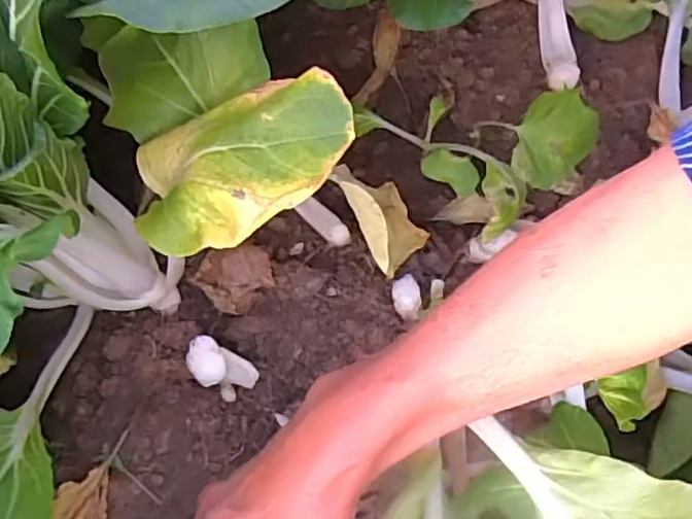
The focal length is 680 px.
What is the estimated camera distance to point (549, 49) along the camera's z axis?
0.473 m

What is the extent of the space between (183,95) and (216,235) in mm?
77

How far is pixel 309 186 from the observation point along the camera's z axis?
300mm

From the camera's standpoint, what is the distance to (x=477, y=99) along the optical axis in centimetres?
50.1

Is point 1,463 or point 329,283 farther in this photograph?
point 329,283

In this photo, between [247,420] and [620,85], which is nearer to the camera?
[247,420]

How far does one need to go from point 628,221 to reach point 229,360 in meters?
0.249

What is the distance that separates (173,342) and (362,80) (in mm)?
241

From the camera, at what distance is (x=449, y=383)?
25.6 centimetres

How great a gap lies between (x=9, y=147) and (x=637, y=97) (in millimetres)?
426

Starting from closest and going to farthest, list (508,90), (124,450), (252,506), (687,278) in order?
(687,278) → (252,506) → (124,450) → (508,90)

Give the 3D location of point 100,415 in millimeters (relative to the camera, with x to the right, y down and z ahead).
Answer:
(-147, 93, 406)

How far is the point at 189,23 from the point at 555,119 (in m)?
0.229

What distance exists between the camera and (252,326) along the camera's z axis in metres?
0.424

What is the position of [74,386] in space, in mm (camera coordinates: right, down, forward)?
(-163, 77, 408)

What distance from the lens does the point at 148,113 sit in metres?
0.337

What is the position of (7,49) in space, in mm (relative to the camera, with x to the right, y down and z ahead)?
(-132, -82, 264)

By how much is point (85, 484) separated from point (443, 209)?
0.927 feet

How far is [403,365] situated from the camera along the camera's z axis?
10.39 inches

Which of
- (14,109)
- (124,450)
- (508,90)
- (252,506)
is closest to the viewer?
(14,109)

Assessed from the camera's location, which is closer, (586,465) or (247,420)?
(586,465)

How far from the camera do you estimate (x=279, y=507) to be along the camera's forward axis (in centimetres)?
28.0

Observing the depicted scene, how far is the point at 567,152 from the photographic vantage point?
39.4cm
